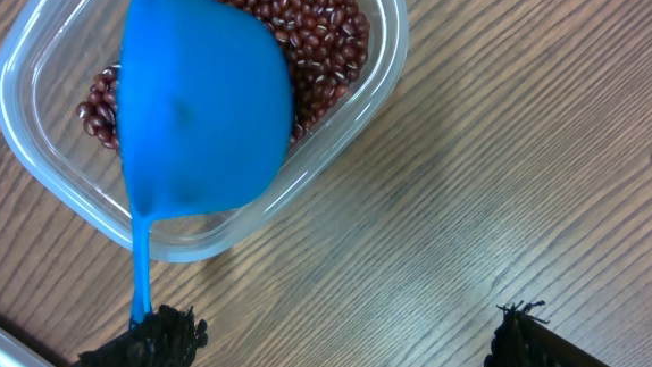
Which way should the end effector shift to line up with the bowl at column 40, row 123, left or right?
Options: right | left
left
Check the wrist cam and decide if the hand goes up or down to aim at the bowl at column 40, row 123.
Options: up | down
up
